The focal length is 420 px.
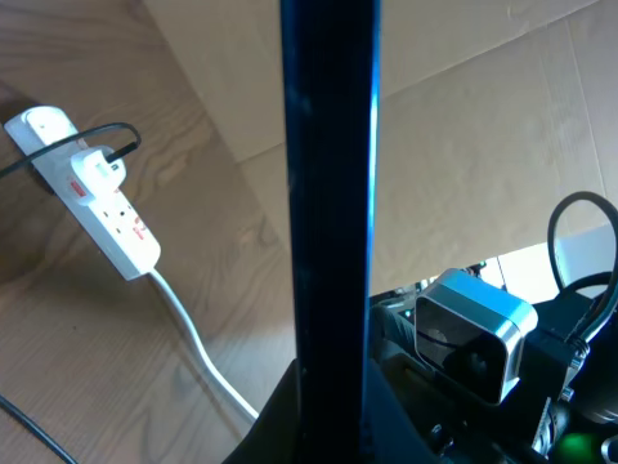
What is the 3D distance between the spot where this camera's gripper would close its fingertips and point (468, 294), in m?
0.09

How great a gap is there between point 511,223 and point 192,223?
0.64 meters

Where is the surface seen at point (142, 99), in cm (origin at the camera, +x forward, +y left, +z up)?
(67.7, 26.3, 20.9)

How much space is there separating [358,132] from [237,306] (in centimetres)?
68.8

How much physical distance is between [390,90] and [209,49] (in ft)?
1.17

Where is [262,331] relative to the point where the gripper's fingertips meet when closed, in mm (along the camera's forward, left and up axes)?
(664, 89, -145)

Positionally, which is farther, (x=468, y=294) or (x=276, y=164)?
(x=276, y=164)

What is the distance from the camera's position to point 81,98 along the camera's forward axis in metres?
0.56

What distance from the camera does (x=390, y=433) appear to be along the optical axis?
6.0 cm

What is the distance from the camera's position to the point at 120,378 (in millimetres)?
454

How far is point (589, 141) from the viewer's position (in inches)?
29.70

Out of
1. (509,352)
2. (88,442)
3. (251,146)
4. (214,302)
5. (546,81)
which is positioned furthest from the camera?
(251,146)

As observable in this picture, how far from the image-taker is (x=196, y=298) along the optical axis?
2.039 feet

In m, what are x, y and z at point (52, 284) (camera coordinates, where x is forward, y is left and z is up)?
(0.424, 0.251, -0.051)

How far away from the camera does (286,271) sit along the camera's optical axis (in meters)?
0.95

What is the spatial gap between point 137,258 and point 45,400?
0.567 feet

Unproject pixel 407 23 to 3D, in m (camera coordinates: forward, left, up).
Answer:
(0.736, -0.176, 0.372)

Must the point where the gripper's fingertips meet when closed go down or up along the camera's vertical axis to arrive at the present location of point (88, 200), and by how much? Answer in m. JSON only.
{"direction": "up", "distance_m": 0.067}

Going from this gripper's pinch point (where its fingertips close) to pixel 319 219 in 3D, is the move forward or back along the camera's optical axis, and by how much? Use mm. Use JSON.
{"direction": "back", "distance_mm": 40}

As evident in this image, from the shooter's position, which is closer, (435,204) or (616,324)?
(616,324)

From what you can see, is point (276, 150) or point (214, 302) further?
point (276, 150)

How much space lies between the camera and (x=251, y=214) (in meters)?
0.89

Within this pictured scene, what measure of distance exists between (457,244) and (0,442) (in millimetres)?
815

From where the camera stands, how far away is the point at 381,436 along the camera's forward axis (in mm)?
60

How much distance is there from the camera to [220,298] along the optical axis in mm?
677

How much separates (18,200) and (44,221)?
0.03m

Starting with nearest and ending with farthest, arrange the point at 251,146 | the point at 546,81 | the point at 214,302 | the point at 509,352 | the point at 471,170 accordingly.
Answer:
1. the point at 509,352
2. the point at 214,302
3. the point at 546,81
4. the point at 471,170
5. the point at 251,146
